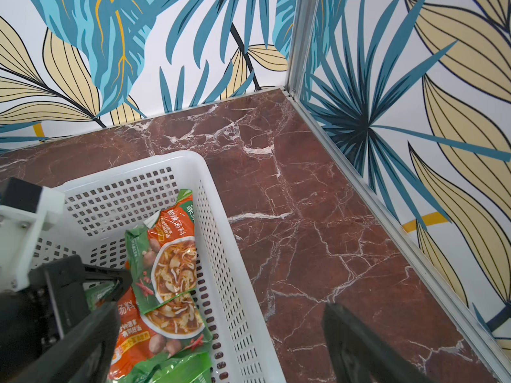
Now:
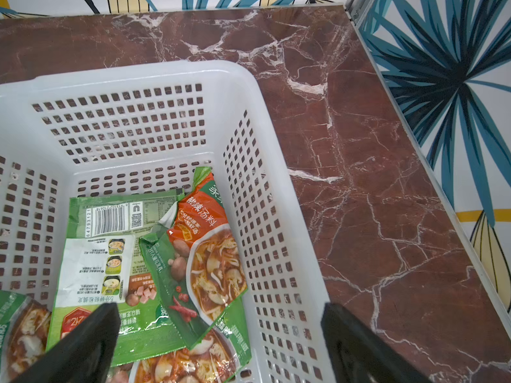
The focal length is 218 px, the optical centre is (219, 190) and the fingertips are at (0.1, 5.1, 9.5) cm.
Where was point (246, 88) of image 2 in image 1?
[198, 164]
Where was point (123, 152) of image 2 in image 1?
[123, 222]
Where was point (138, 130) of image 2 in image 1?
[132, 204]
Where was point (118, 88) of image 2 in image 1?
[115, 180]
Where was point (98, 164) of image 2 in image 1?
[105, 234]
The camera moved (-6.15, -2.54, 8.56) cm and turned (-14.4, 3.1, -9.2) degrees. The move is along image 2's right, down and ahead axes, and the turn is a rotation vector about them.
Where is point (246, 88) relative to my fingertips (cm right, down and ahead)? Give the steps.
Match in image 1: (198, 164)
Lens distortion: small
Corrected for the turn = (198, 164) rotated by (14.4, -3.1, 9.2) degrees = (194, 101)
Disparity in x = 194 - 246 = -52 px
Pixels from centre = 194 - 219 = -25 px
Depth = (focal length * move right - pixels from centre * move ahead) / disparity = (218 * (-6.15) - (-25) * 8.56) / (-52) = (-1340.7 - (-214)) / (-52) = -1126.7 / (-52) = 21.7 cm
Right of the camera ~ 2.7 cm
Down from the camera ~ -9.4 cm
From the fingertips = (right, down, depth) - fingertips = (2.7, -9.4, 21.7) - (0.1, 5.1, 9.5) = (2.6, -14.5, 12.2) cm
Would closing now pinch that exact spot? no
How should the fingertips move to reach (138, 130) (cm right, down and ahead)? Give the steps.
Match in image 1: (132, 204)
Lens distortion: small
Corrected for the turn = (132, 204) rotated by (14.4, -3.1, 9.2) degrees = (119, 133)
Disparity in x = 119 - 138 = -19 px
Pixels from centre = 119 - 219 = -100 px
Depth = (focal length * move right - pixels from centre * move ahead) / disparity = (218 * (-6.15) - (-100) * 8.56) / (-19) = (-1340.7 - (-856)) / (-19) = -484.7 / (-19) = 25.5 cm
Right of the camera ~ -9.4 cm
Down from the camera ~ -6.5 cm
From the fingertips = (right, down, depth) - fingertips = (-9.4, -6.5, 25.5) - (0.1, 5.1, 9.5) = (-9.5, -11.6, 16.0) cm
Would closing now pinch that exact spot? no
